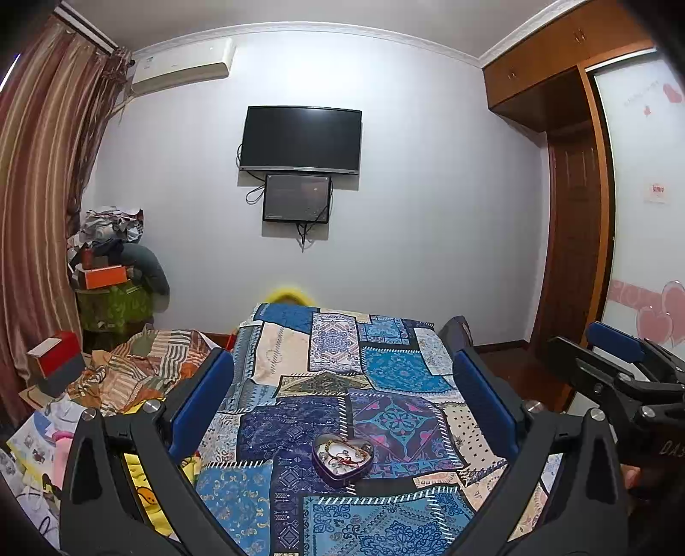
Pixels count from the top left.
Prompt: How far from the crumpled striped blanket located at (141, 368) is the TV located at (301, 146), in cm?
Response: The distance is about 143.0 cm.

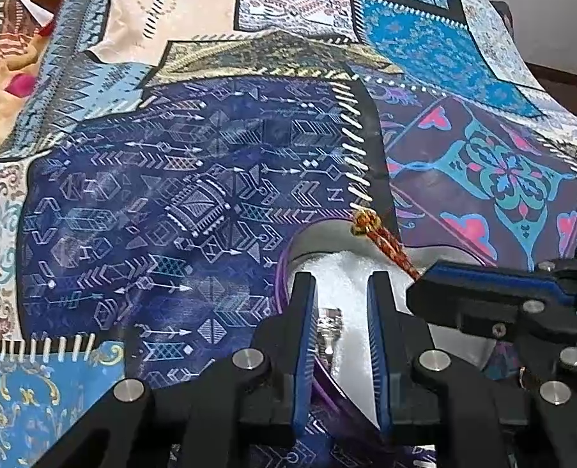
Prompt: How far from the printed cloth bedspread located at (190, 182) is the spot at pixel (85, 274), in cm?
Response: The distance is about 7.3 cm.

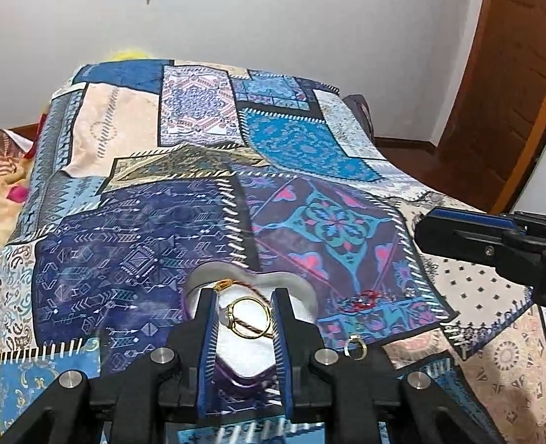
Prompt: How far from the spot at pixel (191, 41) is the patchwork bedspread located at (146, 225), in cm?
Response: The distance is about 126.1 cm.

